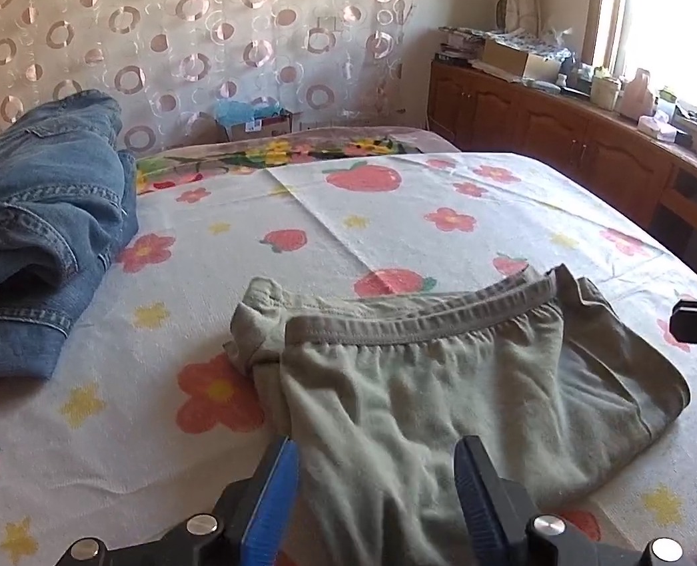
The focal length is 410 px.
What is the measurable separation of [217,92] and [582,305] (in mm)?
2039

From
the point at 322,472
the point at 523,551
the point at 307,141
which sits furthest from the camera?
the point at 307,141

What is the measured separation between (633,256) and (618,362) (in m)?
0.186

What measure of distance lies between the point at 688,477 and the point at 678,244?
1.540 m

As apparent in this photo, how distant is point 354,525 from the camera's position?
11.4cm

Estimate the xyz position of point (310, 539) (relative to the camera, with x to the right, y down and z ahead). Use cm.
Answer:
(-1.6, 9.7, 13.5)

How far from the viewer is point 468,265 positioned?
0.274 metres

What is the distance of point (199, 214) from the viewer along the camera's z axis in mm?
347

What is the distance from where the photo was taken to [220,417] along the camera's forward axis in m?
0.181

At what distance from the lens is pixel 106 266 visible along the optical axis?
0.877 feet

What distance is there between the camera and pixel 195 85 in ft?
5.762

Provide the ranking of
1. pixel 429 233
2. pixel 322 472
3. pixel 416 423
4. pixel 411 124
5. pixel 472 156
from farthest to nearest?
pixel 411 124 → pixel 472 156 → pixel 429 233 → pixel 416 423 → pixel 322 472

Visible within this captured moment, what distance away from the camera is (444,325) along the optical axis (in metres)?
0.195

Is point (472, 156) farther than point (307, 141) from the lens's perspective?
No

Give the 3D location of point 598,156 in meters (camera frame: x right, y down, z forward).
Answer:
(0.903, -0.510, 1.278)

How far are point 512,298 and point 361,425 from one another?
112mm

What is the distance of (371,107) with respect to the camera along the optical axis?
2.110m

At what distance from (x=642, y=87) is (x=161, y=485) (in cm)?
185.9

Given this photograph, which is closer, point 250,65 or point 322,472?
point 322,472

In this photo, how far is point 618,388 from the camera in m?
0.177

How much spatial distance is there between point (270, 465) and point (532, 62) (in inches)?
77.25

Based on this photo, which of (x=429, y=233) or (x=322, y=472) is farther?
(x=429, y=233)

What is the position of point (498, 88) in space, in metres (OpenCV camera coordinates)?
(0.666, -0.934, 1.683)
